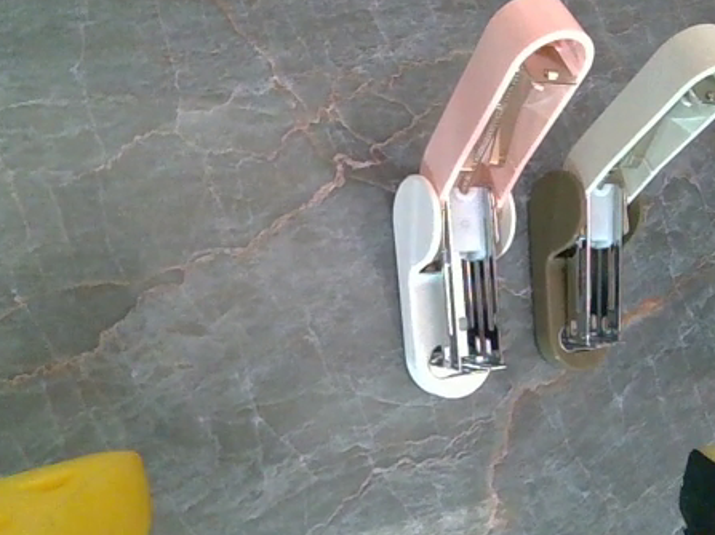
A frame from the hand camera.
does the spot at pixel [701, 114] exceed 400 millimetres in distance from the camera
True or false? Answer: false
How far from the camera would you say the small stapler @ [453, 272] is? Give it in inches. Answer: ~6.9 inches
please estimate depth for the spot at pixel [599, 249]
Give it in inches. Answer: ~7.7 inches
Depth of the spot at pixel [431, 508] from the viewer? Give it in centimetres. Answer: ~19.1 centimetres
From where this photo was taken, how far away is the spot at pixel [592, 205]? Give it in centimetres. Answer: ~19.3 centimetres
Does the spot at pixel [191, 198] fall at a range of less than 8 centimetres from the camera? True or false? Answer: false
